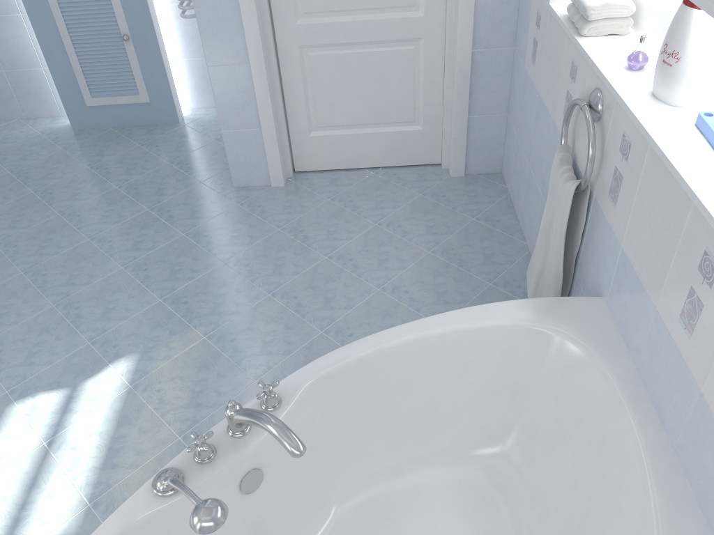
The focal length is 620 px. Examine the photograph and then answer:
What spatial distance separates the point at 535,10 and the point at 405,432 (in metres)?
1.73

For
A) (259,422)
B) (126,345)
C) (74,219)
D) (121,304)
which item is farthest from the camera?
(74,219)

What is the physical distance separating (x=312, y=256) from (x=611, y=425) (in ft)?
5.16

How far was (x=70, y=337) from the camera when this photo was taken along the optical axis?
252 centimetres

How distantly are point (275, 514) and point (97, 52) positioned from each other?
3063 millimetres

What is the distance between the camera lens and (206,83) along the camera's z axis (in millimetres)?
3997

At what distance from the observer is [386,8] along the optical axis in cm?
285

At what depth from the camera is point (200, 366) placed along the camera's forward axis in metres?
2.36

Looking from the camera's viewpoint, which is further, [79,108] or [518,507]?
[79,108]

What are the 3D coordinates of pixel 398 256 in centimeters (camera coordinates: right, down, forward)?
(19, -5, 279)

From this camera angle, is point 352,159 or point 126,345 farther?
point 352,159

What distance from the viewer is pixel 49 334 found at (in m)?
2.54

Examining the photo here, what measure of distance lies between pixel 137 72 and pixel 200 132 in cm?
50

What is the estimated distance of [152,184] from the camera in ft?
11.1

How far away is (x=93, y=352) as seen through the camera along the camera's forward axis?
8.03 feet

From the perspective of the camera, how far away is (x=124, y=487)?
1.98 metres

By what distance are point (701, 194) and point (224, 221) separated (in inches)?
89.3

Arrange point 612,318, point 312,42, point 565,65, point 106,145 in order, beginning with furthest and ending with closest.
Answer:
point 106,145
point 312,42
point 565,65
point 612,318

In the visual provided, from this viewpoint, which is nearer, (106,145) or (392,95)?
(392,95)

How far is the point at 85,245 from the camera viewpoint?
9.84 ft

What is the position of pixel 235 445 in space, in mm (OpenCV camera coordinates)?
(-305, 447, 1552)

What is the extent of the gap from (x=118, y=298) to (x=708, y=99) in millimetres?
2299

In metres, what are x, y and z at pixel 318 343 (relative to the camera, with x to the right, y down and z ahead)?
(-0.15, 0.30, 2.41)
